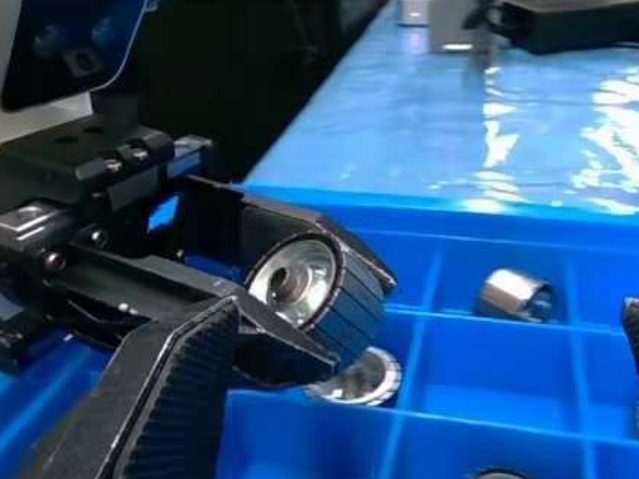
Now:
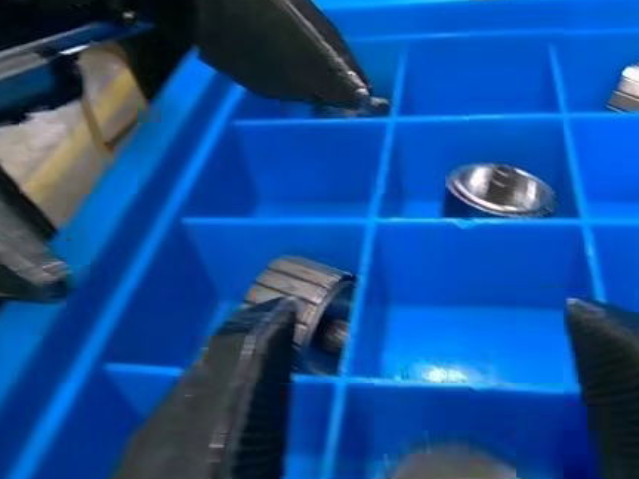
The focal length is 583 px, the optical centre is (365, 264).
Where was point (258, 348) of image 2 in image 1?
on the gripper
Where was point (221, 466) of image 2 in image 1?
on the gripper
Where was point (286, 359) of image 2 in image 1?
on the gripper
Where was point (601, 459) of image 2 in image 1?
on the gripper
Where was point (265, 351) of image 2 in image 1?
on the gripper
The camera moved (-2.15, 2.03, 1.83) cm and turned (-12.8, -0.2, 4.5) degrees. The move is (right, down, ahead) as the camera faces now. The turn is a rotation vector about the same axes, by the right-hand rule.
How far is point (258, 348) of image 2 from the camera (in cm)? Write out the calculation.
Match in image 1: it moves with the camera, so can't triangulate
Depth ~ 8.0 cm
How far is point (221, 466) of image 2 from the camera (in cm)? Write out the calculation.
Match in image 1: it moves with the camera, so can't triangulate
Depth ~ 6.2 cm
